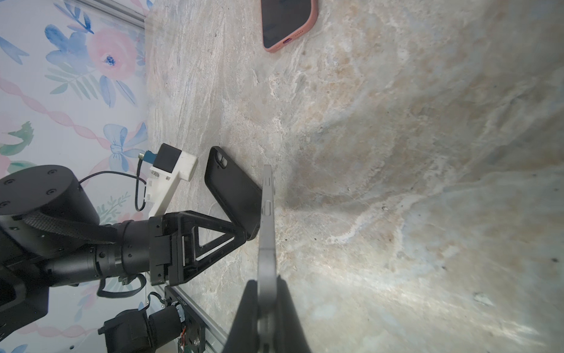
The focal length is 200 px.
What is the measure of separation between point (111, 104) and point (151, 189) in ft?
1.81

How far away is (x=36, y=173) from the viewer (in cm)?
16.1

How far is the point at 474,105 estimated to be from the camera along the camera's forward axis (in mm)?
143

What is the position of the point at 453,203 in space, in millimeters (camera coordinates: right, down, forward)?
(118, 17, 151)

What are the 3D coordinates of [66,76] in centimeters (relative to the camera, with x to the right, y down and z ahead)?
(-59.2, -25.8, 50.8)

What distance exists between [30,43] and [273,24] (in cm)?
67.7

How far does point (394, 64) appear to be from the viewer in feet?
0.56

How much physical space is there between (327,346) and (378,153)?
191mm

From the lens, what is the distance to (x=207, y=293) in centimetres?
38.1

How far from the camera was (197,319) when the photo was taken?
398 mm

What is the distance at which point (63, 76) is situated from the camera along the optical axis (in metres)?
0.50

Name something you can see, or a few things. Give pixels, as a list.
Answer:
- phone [266,214]

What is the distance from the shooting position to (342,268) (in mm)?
204

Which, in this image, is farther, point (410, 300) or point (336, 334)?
point (336, 334)

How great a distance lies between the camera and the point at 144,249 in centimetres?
20.9

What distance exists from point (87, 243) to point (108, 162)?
20.15 inches

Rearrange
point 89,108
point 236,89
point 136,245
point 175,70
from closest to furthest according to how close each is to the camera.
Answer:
point 136,245
point 236,89
point 175,70
point 89,108

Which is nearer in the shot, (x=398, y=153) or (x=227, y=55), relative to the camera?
(x=398, y=153)
